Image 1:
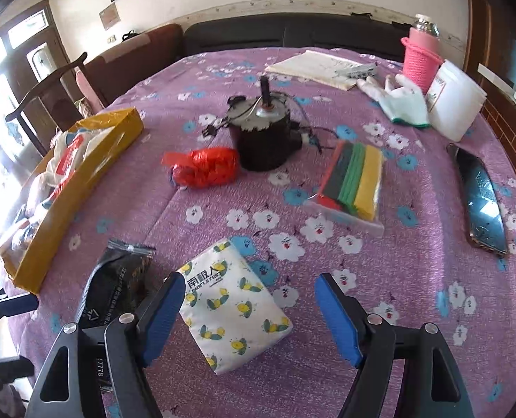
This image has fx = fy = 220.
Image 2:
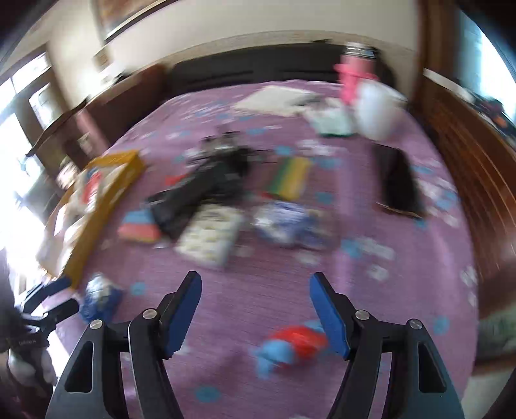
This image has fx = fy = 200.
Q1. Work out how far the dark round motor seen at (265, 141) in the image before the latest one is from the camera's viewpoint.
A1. 179 millimetres

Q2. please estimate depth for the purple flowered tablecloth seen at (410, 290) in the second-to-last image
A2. 122 millimetres

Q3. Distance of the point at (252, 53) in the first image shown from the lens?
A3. 493 millimetres

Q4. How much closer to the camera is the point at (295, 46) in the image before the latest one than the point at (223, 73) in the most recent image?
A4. 178 millimetres

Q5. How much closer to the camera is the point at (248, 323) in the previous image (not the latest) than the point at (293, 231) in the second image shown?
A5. 94 millimetres

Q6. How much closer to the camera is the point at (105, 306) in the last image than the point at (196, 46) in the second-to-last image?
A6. 1062 millimetres

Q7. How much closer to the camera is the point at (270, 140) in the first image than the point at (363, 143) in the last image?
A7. 117 millimetres

